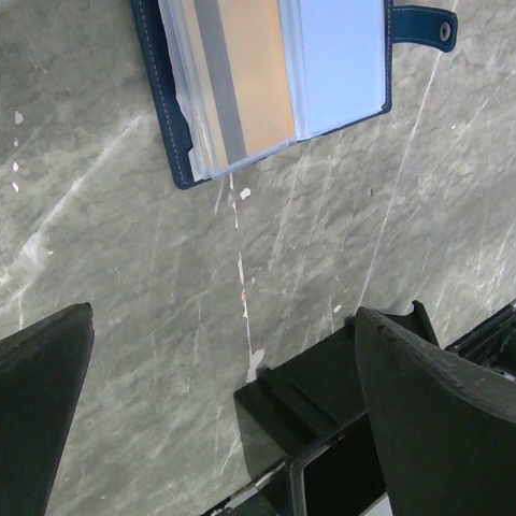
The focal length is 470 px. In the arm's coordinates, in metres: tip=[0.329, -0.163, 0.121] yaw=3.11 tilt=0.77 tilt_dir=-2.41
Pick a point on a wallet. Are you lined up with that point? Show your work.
Wallet: at (269, 69)
Spot straight below the gripper: (103, 225)
Gap right in the image ≈ 0.091 m
Gap up in the image ≈ 0.074 m
Image right, in the arm's axes = (cos(yaw), sin(yaw)) = (cos(3.11), sin(3.11)) = (-1.000, 0.032)
Image up, in the arm's axes = (-sin(yaw), cos(yaw)) = (-0.032, -1.000)
Move = gap right × image right + gap up × image up = 0.091 × (-1.000, 0.032) + 0.074 × (-0.032, -1.000) = (-0.093, -0.071) m
Target = tip + move = (0.329, -0.163) + (-0.093, -0.071) = (0.236, -0.234) m
Distance to move = √((-0.093)² + (-0.071)²) = 0.117 m
Lined up (within 0.02 m)? 0.117 ≥ 0.02, so no
